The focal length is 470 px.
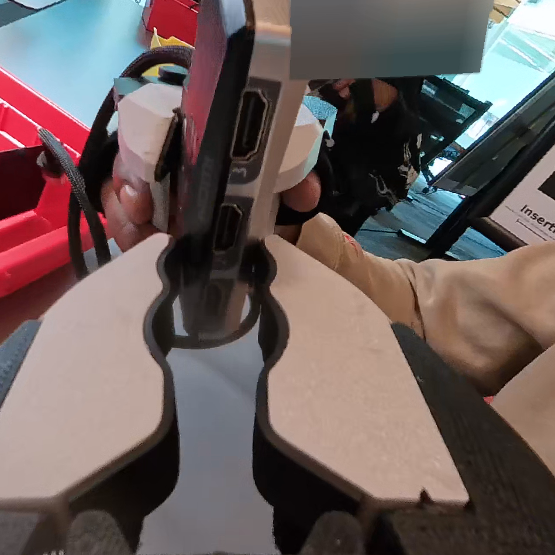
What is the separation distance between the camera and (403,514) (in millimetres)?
65

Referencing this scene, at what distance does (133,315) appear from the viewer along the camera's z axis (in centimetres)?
9.3

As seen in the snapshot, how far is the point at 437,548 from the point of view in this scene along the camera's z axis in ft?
0.201

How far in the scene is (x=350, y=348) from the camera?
0.091 metres

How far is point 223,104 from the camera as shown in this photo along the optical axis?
92 millimetres

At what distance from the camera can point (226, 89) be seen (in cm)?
9.0

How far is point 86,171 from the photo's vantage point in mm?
200

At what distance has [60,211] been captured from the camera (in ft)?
1.363

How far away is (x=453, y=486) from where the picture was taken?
0.226 ft
